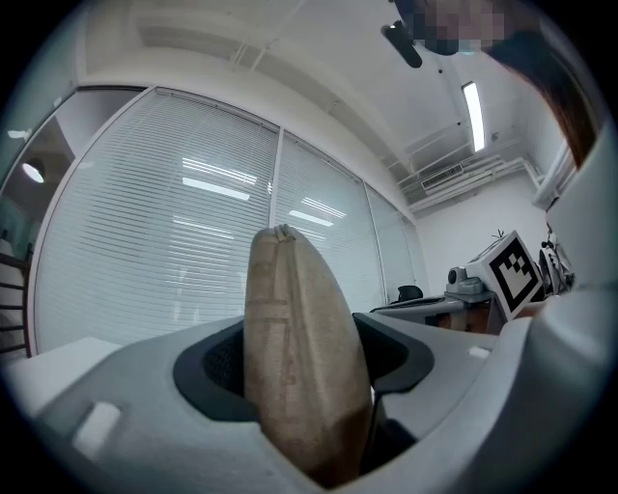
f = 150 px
| the spot at pixel column 329, row 125 depth | 165 cm. |
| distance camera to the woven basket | No woven basket visible. |
| nearer item, the spot at pixel column 404, row 123 vs the case | The case. |
| estimated 3D distance, the spot at pixel column 439, row 205 to the spot at pixel column 325, row 222 | 375 cm. |
